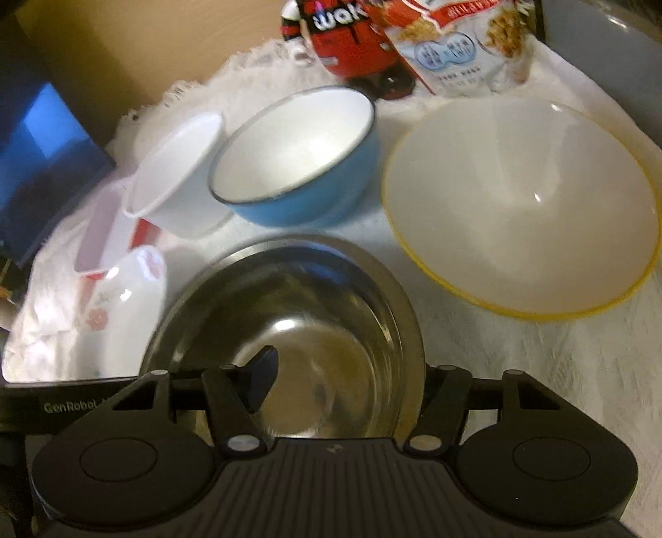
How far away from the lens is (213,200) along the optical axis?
0.880ft

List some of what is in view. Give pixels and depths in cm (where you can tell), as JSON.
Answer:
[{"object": "steel bowl", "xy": [298, 306]}, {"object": "blue box", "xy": [46, 166]}, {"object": "yellow-rimmed bowl", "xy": [521, 207], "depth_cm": 18.5}]

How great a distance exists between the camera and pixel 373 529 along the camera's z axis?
0.114ft

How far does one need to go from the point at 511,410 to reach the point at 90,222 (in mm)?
521

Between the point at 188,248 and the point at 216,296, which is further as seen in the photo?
the point at 188,248

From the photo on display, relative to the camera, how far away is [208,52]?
335mm

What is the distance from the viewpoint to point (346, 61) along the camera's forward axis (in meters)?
0.257

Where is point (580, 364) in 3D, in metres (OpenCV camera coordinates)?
(0.128, 0.046, 0.122)

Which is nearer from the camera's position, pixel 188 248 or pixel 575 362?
pixel 575 362

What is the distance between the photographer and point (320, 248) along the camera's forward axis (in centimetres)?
14.1

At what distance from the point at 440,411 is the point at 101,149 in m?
0.530

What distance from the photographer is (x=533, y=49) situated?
0.231 m

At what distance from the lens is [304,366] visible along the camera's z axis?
6.27 inches

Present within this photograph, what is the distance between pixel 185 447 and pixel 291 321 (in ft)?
0.392

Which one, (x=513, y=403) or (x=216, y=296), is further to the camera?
(x=216, y=296)

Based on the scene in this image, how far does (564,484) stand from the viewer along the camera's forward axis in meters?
0.036

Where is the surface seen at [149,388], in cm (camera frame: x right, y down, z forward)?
(-5.5, 3.2, 7.5)

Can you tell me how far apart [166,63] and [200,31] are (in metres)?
0.079
